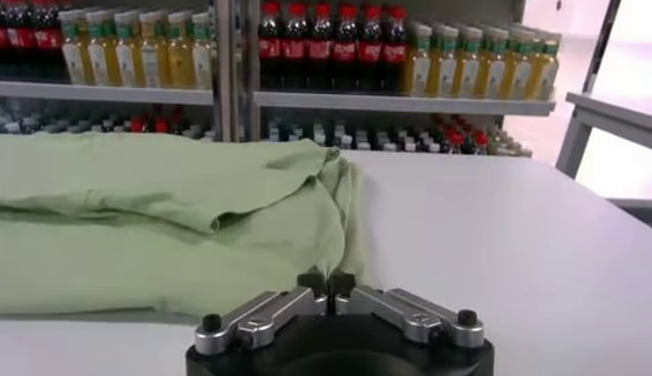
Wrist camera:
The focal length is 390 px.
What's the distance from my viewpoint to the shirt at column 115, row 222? 278 millimetres.
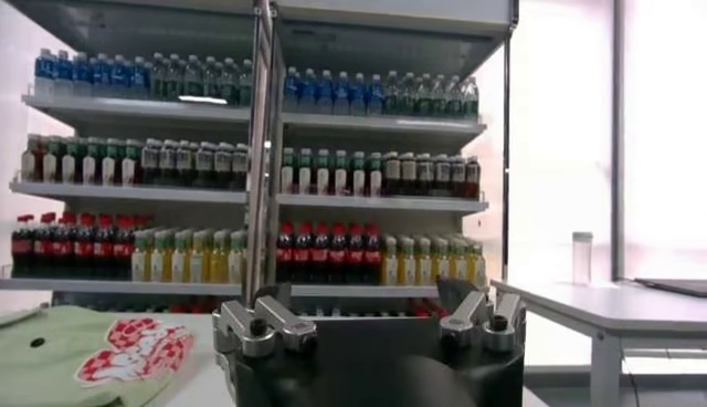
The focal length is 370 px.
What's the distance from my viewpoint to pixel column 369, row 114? 1580 millimetres.
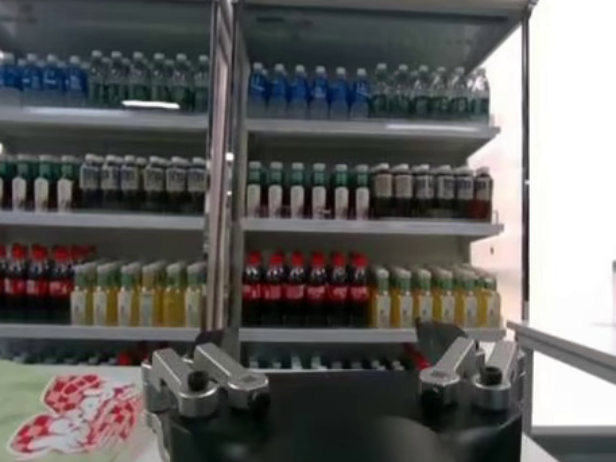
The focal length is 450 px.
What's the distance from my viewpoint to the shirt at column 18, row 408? 459 millimetres.
